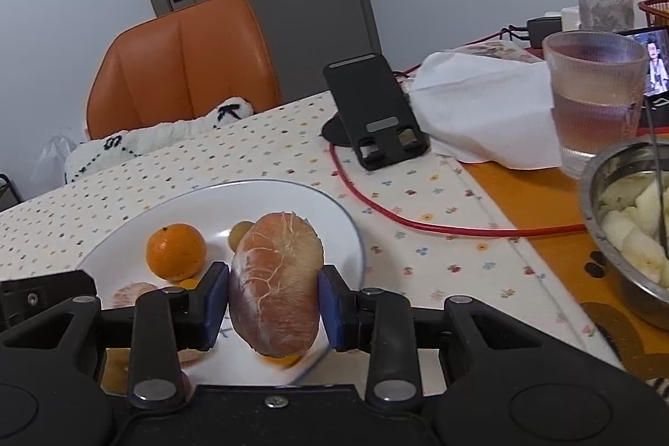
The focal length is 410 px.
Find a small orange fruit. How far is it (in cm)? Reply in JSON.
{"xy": [174, 249], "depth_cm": 26.6}
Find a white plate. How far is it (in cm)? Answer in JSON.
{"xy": [213, 209], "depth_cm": 30.4}
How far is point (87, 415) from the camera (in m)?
0.05
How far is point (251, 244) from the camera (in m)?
0.13
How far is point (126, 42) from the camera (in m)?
0.85
